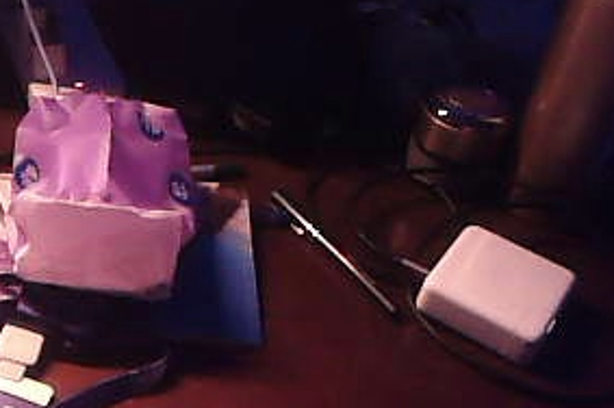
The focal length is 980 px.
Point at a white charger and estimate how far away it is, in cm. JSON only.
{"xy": [489, 289], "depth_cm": 62.5}
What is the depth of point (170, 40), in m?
0.831
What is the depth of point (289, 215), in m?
0.703
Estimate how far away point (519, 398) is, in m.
0.601
